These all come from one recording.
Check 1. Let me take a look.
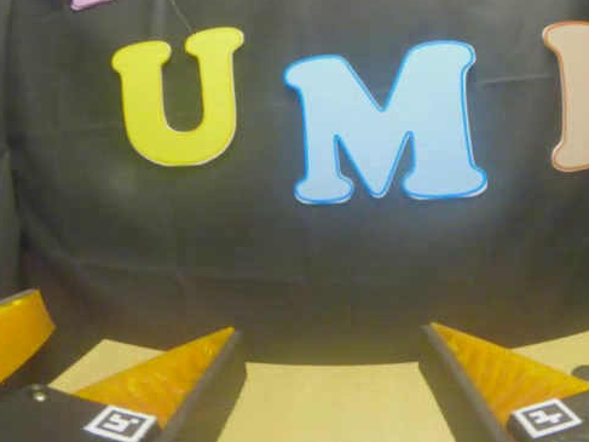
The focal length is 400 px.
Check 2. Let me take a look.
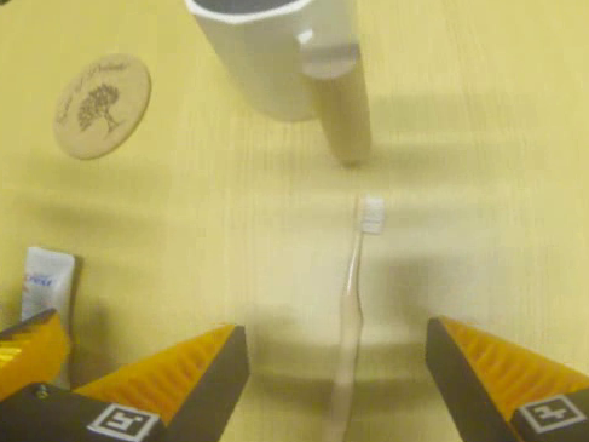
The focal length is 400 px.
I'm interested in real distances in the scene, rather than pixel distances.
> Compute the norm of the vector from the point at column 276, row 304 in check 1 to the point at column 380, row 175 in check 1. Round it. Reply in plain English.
The distance is about 35 centimeters.
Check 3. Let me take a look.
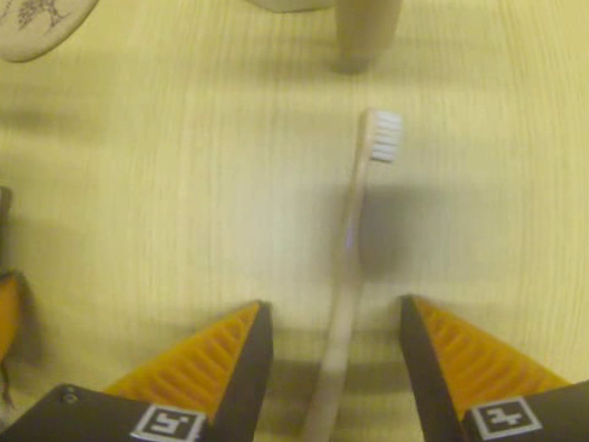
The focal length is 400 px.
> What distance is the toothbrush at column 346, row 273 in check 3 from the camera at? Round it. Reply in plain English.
Its depth is about 15 centimeters.
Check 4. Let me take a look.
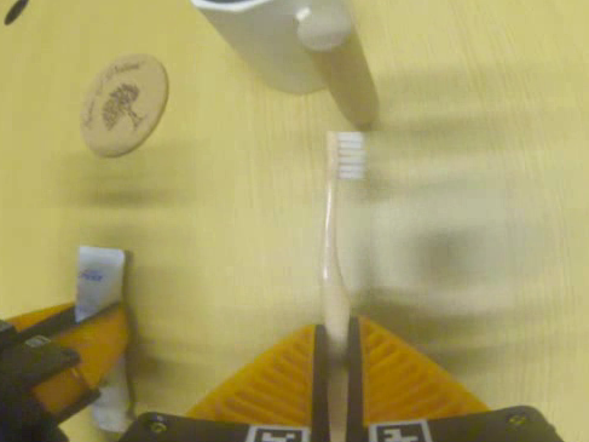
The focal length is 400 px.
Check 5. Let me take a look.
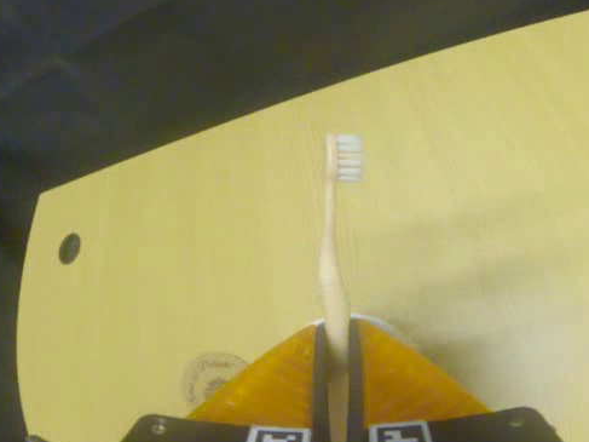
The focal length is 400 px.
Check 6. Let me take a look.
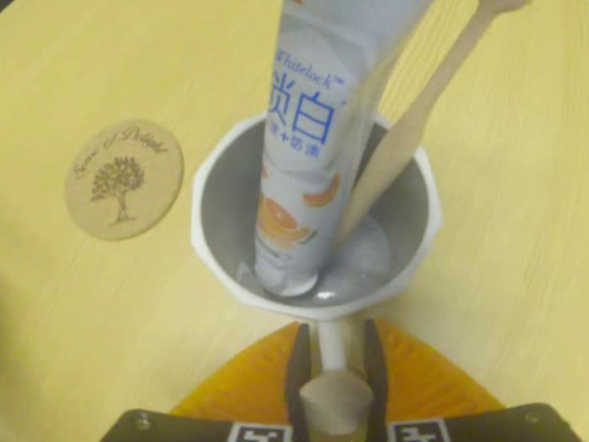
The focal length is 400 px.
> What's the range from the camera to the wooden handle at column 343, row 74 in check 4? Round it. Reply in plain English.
Close to 14 centimeters.
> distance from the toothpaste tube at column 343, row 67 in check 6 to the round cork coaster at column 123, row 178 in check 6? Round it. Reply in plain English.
It comes to 20 centimeters.
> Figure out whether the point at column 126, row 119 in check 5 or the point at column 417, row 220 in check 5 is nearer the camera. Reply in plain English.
Going with the point at column 417, row 220 in check 5.
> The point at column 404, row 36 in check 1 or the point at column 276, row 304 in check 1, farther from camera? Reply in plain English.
The farther one is the point at column 276, row 304 in check 1.
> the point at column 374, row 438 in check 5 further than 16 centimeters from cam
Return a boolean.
False
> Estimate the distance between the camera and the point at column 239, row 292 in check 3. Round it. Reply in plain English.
About 16 centimeters.
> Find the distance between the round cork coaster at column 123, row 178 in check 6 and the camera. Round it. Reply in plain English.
The round cork coaster at column 123, row 178 in check 6 sits about 24 centimeters away.
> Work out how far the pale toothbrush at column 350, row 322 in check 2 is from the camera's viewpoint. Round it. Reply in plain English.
Maybe 20 centimeters.
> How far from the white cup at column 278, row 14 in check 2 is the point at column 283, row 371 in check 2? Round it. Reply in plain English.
Best guess: 20 centimeters.
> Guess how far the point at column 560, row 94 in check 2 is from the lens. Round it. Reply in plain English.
That's 19 centimeters.
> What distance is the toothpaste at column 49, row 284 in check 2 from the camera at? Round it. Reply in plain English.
The camera is 23 centimeters from the toothpaste at column 49, row 284 in check 2.
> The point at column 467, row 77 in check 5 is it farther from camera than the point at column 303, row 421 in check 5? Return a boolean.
True
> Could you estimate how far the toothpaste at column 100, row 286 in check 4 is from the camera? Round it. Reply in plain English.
Close to 25 centimeters.
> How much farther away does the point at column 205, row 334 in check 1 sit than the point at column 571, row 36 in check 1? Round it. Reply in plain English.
32 centimeters farther.
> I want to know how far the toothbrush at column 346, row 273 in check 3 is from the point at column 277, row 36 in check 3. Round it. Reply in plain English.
About 12 centimeters apart.
